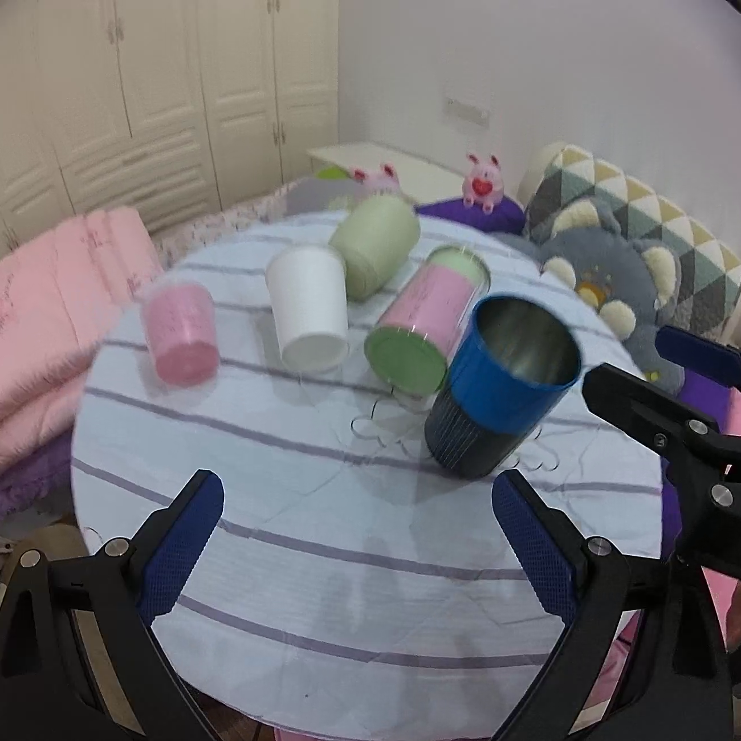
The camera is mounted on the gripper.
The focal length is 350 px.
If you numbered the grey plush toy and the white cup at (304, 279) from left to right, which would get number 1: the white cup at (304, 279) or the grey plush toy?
The white cup
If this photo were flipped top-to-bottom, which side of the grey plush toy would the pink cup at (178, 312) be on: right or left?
Left
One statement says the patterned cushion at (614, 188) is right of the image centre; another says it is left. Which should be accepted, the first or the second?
The first
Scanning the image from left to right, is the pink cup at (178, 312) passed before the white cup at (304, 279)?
Yes
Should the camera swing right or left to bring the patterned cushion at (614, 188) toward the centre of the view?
Right
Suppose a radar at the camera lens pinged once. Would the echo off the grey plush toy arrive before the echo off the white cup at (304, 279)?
No
